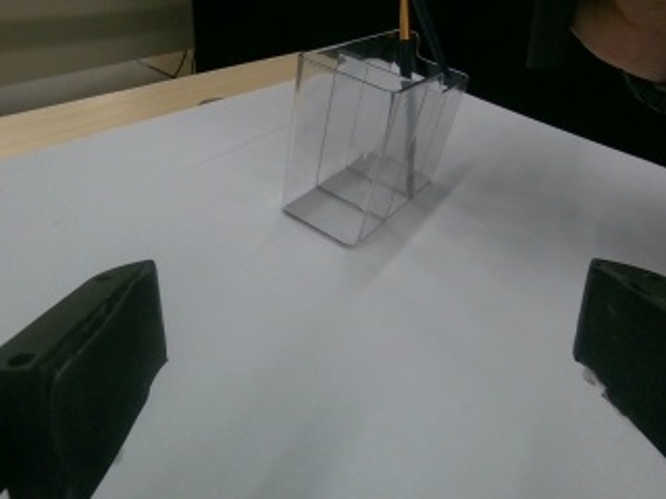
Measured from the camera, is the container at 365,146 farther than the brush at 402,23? No
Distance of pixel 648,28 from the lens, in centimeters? Roughly 27 cm from the viewpoint.
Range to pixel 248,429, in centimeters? Maybe 18 cm.
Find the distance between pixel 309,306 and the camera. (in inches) Roughly 9 in.
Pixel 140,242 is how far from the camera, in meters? The camera is 0.25 m from pixel 140,242.
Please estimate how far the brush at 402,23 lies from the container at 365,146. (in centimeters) Somewhere around 13 cm.
